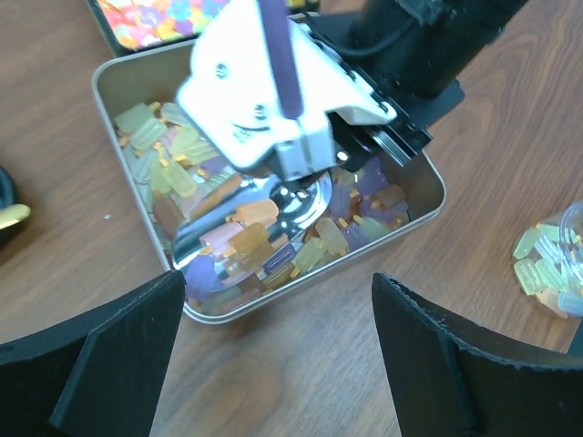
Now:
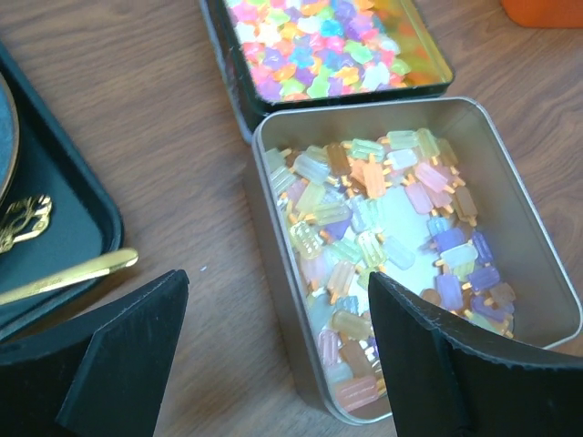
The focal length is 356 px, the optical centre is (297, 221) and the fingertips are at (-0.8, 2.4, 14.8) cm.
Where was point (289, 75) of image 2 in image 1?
[169, 28]
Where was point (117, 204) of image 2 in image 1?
[12, 173]
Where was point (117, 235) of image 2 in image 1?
[8, 195]
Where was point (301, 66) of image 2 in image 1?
[179, 18]
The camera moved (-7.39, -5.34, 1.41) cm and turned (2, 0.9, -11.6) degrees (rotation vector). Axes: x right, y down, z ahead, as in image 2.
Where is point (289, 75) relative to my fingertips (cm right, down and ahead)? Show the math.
Same point in image 1: (169, 28)
Lens distortion: small
With the camera's turn undone = (169, 28) rotated by (-2, -0.9, 11.6) degrees = (205, 21)
Shift in x = 205 − 289 = -84 px
Pixels from centre = 205 − 297 = -92 px
Depth = (focal length × move right − pixels from centre × move ahead) / shift = (356 × (-7.39) − (-92) × 1.41) / (-84) = (-2630.84 − (-129.72)) / (-84) = -2501.12 / (-84) = 29.8 cm
Right of the camera = (x − centre x) × depth / focal length = (289 − 297) × 29.8 / 356 = -0.7 cm
Down from the camera = (y − centre y) × depth / focal length = (75 − 221) × 29.8 / 356 = -12.2 cm
From the fingertips = (right, down, depth) − fingertips = (-0.7, -12.2, 29.8) − (-0.8, 2.4, 14.8) = (0.1, -14.6, 15.0) cm
Between the fingers? no
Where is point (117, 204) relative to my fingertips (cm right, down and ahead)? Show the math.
Same point in image 1: (12, 173)
Lens distortion: small
With the camera's turn undone = (12, 173) rotated by (-2, -0.9, 11.6) degrees = (19, 128)
Shift in x = 19 − 117 = -98 px
Pixels from centre = 19 − 297 = -278 px
Depth = (focal length × move right − pixels from centre × move ahead) / shift = (356 × (-7.39) − (-278) × 1.41) / (-98) = (-2630.84 − (-391.98)) / (-98) = -2238.86 / (-98) = 22.8 cm
Right of the camera = (x − centre x) × depth / focal length = (117 − 297) × 22.8 / 356 = -11.5 cm
Down from the camera = (y − centre y) × depth / focal length = (204 − 221) × 22.8 / 356 = -1.1 cm
From the fingertips = (right, down, depth) − fingertips = (-11.5, -1.1, 22.8) − (-0.8, 2.4, 14.8) = (-10.7, -3.5, 8.0) cm
Between the fingers? no
